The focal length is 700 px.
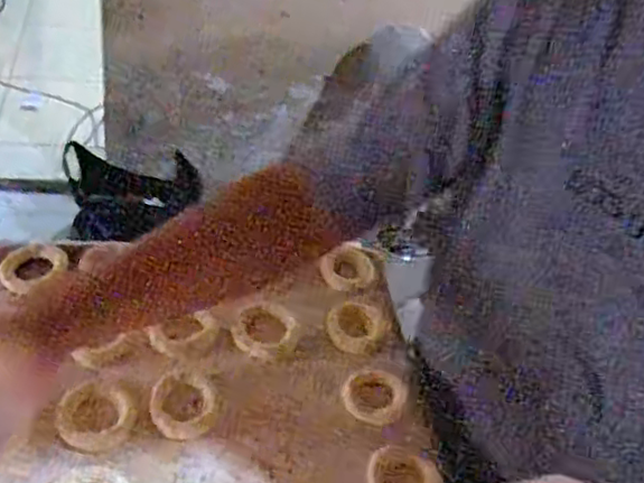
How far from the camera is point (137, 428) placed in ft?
1.89

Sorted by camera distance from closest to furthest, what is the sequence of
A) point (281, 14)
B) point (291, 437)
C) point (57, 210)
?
point (291, 437) → point (281, 14) → point (57, 210)

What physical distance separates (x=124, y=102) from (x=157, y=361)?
1.36 metres

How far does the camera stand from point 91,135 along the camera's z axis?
89.55 inches

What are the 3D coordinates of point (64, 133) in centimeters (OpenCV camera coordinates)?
(-83.1, -34.7, 222.7)

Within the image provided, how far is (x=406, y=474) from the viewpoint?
581 millimetres

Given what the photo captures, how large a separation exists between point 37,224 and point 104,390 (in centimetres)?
171.5

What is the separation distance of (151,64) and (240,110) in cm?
25.6

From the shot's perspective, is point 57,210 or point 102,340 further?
point 57,210

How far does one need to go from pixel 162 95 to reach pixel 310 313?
4.249 feet

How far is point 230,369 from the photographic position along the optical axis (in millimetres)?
631

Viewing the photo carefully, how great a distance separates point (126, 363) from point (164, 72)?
1326 millimetres

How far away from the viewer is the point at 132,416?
583 mm

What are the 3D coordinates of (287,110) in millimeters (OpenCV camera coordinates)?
(-91, -344, 1841)

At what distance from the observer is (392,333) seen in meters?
0.68

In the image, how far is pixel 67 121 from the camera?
2222mm

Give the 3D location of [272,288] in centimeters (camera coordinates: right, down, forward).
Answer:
(-4.9, 4.7, 69.4)

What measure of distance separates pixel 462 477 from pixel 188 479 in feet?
0.72

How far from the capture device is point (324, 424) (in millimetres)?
608

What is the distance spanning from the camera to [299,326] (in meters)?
0.67

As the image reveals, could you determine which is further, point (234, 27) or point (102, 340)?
point (234, 27)

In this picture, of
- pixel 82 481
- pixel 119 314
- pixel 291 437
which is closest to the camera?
pixel 82 481

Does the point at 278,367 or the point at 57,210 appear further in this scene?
the point at 57,210
